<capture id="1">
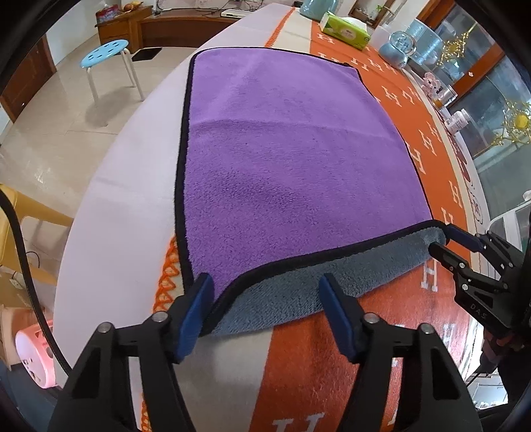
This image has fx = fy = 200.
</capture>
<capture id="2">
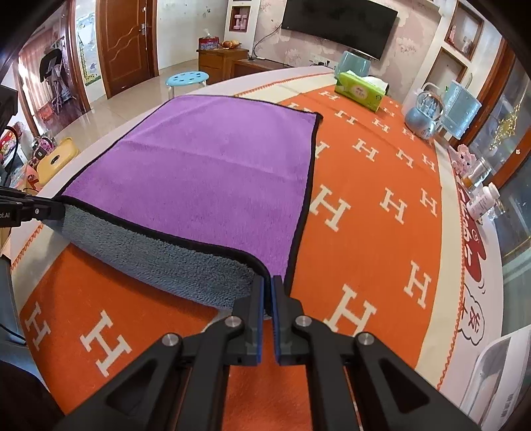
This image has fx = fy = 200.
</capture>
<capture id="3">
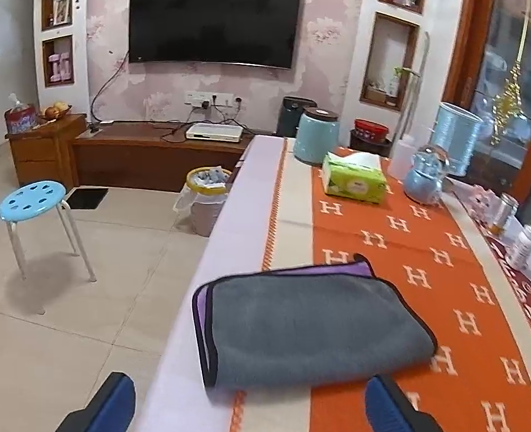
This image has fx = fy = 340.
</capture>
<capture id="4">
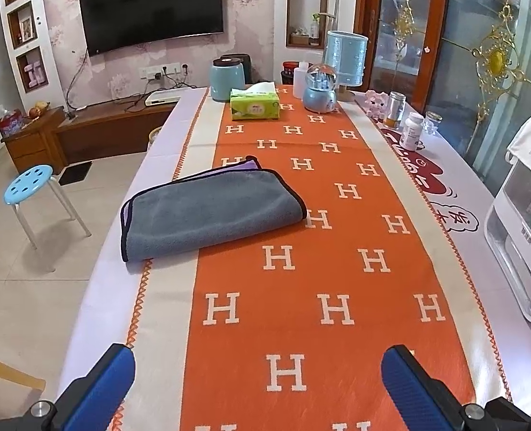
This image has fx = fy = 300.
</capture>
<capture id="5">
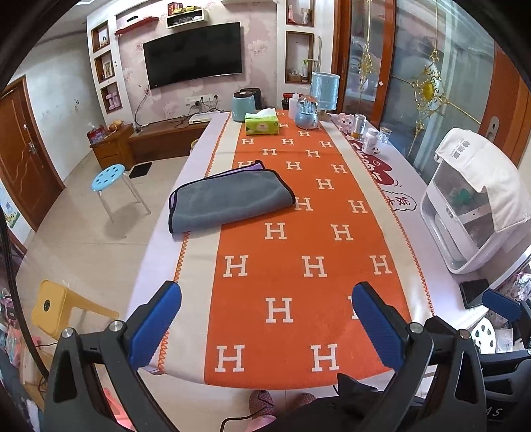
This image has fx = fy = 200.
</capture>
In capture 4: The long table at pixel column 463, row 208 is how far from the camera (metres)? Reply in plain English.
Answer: 0.562 m.
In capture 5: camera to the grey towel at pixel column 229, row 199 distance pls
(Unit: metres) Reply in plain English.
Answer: Roughly 0.488 m from the viewpoint.
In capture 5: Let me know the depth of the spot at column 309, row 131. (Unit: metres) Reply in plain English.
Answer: 0.803 m.
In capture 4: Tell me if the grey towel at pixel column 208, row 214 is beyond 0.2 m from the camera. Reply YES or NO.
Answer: YES
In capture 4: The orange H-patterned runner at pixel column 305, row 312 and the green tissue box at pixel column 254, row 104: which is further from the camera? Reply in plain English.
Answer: the green tissue box
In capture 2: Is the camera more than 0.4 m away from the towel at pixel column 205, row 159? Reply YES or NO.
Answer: NO
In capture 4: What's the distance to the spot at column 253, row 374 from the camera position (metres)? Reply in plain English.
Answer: Roughly 0.299 m.
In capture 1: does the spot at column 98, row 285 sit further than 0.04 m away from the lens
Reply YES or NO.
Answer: YES
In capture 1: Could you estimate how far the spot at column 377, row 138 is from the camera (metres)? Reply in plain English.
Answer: Somewhere near 0.211 m.
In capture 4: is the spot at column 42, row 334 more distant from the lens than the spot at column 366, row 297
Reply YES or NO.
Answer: YES
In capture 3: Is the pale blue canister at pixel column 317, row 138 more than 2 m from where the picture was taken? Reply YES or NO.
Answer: NO
